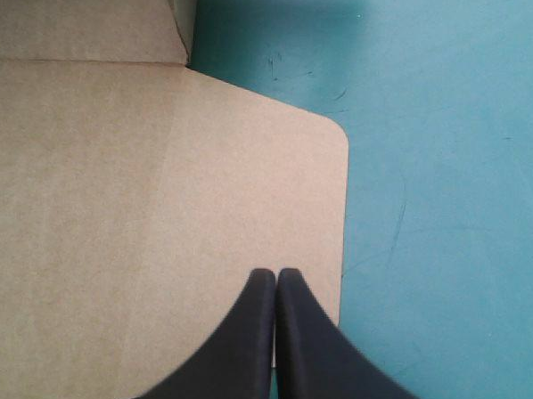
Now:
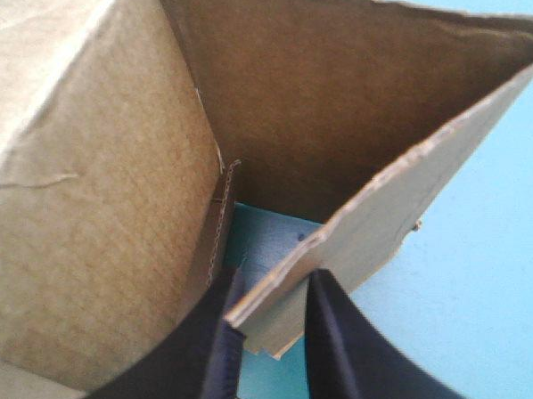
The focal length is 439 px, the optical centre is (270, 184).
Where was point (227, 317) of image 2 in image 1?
on the gripper
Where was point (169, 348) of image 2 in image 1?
on the gripper
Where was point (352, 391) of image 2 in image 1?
on the gripper
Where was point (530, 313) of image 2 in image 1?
out of view
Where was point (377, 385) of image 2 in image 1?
on the gripper
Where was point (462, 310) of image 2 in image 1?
out of view
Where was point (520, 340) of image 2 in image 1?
out of view
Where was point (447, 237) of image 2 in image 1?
out of view
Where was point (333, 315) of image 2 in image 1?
on the gripper
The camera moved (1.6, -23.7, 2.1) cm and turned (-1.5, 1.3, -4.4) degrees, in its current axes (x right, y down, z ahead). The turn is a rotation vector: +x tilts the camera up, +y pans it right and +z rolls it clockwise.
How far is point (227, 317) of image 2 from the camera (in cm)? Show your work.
Match in image 1: it moves with the camera, so can't triangulate
Estimated depth ≈ 9.1 cm
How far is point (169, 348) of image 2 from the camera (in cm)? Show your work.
Match in image 1: it moves with the camera, so can't triangulate
Estimated depth ≈ 7.9 cm
